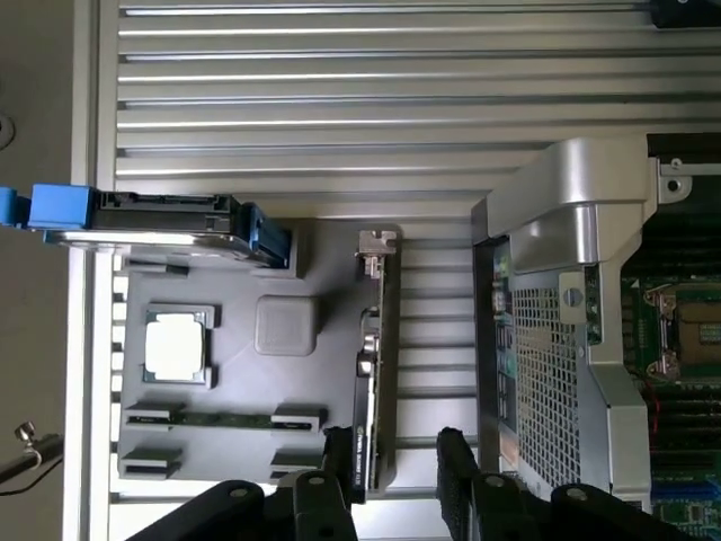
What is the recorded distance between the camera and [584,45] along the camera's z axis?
0.375 m

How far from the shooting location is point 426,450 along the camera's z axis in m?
0.352

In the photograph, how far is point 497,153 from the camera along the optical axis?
367 mm

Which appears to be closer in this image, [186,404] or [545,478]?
[545,478]

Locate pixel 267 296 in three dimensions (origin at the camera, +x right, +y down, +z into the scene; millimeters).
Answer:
(-45, 10, 216)

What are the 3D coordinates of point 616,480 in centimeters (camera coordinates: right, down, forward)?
(10.8, 8.6, 18.5)

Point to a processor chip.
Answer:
[177,344]

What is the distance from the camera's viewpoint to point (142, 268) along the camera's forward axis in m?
0.317

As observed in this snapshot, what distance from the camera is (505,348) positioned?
1.052 feet

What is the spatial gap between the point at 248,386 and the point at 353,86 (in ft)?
0.857

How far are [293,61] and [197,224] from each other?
230mm

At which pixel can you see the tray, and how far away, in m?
[327,282], 0.356 m

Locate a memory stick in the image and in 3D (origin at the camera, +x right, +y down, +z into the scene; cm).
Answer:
(224, 418), at (-10.2, 10.9, 33.6)

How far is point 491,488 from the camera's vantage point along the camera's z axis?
9.4cm

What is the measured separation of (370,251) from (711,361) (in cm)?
29.2

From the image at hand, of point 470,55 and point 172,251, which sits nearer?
point 172,251

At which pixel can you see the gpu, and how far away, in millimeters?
[372,372], 276 millimeters

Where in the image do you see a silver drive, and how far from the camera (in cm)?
(158, 220), 20.7 cm

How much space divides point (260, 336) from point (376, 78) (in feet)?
0.852

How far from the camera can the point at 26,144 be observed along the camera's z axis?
1.233m

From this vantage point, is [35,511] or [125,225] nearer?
[125,225]

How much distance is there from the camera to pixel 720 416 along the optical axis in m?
0.331
